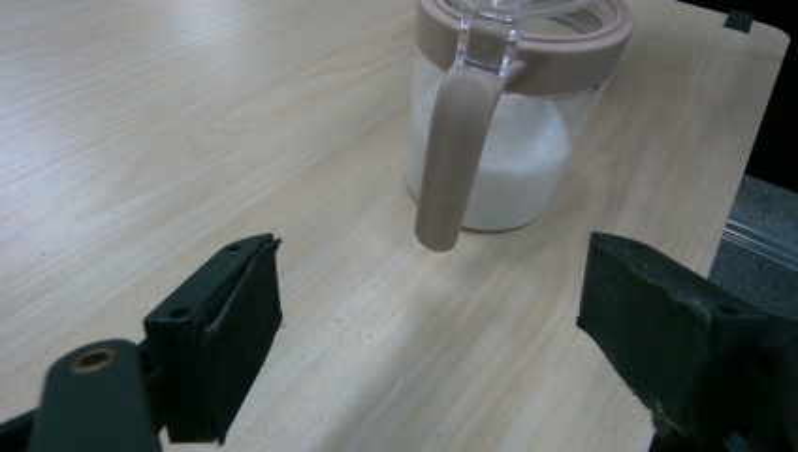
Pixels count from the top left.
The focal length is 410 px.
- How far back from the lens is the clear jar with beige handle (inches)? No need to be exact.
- 6 inches.
